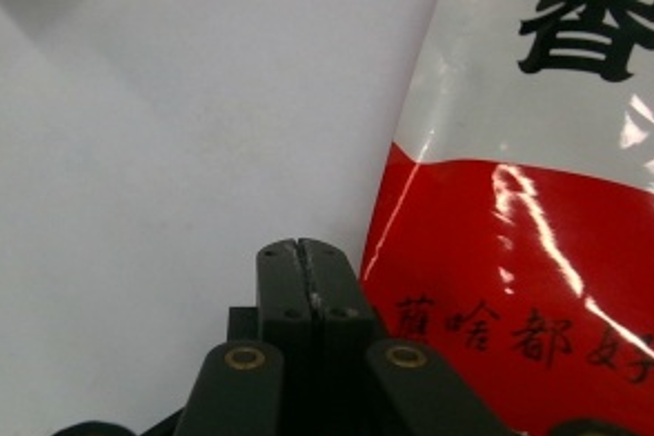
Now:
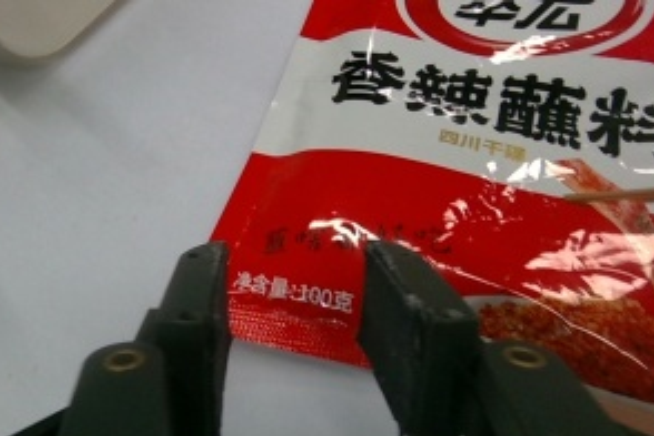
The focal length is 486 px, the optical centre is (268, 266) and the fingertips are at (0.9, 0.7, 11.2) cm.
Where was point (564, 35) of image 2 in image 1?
out of view
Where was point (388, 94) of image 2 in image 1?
[629, 60]
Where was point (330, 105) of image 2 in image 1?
[515, 77]
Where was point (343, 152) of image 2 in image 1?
[535, 170]
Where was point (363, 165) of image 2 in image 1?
[572, 201]
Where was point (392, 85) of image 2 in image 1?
[638, 41]
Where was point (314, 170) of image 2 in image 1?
[480, 196]
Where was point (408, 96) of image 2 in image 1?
out of view
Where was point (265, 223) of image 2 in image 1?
[396, 282]
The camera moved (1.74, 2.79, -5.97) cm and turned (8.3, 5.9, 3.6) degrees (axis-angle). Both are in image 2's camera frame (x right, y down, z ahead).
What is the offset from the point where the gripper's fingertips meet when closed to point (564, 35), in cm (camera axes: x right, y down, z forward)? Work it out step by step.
Same point in image 1: out of view, so can't triangulate
Estimated depth ≈ 16.8 cm
Right of the camera ≈ 10.4 cm
Down from the camera ≈ -8.1 cm
From the fingertips = (right, down, depth) − fingertips = (10.4, -8.1, 16.8) − (0.9, 0.7, 11.2) = (9.5, -8.8, 5.6) cm
Would closing now pinch that exact spot? no
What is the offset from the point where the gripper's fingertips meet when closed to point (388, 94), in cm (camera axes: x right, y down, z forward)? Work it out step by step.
Same point in image 1: (629, 60)
Lens distortion: small
Corrected for the turn = (629, 60) rotated by (-8.3, -5.9, -3.6) degrees = (532, 131)
Disparity in x = 532 − 388 = 144 px
Pixels from centre = 532 − 268 = 264 px
Depth = (focal length × move right − pixels from centre × move ahead) / disparity = (486 × 1.74 − 264 × (-5.97)) / 144 = (845.64 − (-1576.08)) / 144 = 2421.72 / 144 = 16.8 cm
Right of the camera = (x − centre x) × depth / focal length = (388 − 268) × 16.8 / 486 = 4.1 cm
Down from the camera = (y − centre y) × depth / focal length = (94 − 266) × 16.8 / 486 = -5.9 cm
From the fingertips = (right, down, depth) − fingertips = (4.1, -5.9, 16.8) − (0.9, 0.7, 11.2) = (3.2, -6.6, 5.6) cm
Would closing now pinch that exact spot? no
